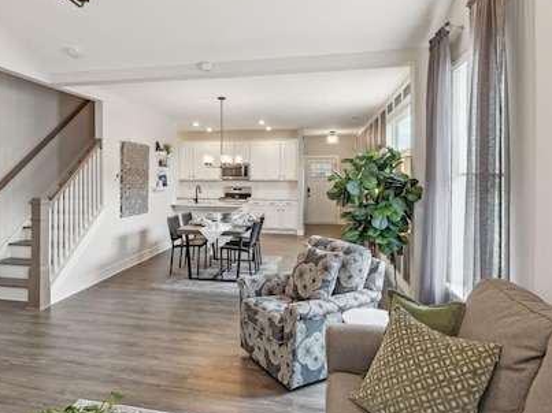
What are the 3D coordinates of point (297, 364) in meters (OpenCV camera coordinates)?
(0.13, 1.06, 2.76)

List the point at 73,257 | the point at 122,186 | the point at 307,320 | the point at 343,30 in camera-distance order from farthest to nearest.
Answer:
the point at 122,186
the point at 73,257
the point at 343,30
the point at 307,320

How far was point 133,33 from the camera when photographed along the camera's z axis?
3.72m

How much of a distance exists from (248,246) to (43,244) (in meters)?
2.73

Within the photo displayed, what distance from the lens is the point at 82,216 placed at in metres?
5.05

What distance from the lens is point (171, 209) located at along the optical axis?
8.27m

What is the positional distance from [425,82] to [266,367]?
294cm

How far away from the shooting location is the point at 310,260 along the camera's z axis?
3236mm

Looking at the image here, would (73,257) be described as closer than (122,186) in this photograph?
Yes

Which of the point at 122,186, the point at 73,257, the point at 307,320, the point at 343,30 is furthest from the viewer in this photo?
the point at 122,186

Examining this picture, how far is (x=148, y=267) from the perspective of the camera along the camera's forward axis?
6.28m

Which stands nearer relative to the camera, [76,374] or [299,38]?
[76,374]

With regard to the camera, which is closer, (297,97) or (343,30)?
(343,30)

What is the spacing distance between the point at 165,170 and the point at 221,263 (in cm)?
264

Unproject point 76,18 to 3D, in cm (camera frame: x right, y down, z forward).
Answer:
(-192, -180, 351)

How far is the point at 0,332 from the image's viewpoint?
350 cm

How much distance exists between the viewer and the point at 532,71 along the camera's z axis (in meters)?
2.10

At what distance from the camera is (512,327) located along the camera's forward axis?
1560 mm

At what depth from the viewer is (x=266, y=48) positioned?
3920 millimetres

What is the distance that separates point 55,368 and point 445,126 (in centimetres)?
352

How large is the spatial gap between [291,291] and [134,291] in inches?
100

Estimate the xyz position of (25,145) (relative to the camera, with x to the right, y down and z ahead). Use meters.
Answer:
(-3.60, -0.87, 5.25)

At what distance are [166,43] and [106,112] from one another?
2.14 m
